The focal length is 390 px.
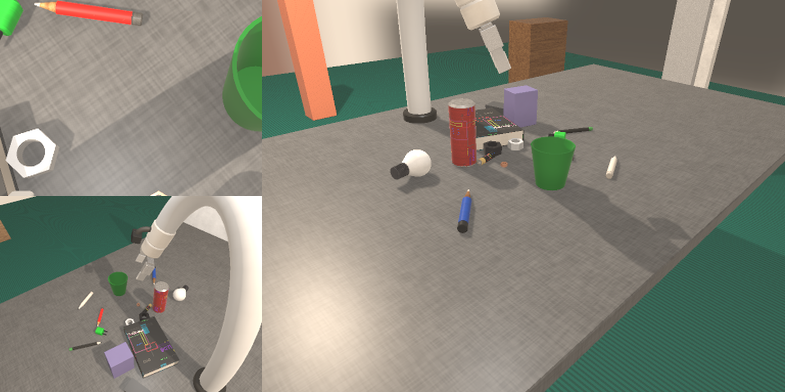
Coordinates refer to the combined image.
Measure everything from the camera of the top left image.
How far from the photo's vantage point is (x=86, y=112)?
32.5 centimetres

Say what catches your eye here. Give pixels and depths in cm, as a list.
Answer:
- marker (93, 13): 33.3 cm

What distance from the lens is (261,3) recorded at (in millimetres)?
348

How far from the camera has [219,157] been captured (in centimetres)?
31.7

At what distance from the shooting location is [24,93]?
329mm

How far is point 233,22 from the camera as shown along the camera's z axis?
0.344 meters

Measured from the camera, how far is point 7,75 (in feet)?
1.089

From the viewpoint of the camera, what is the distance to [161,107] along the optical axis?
1.071 feet

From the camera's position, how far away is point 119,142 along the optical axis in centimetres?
32.0
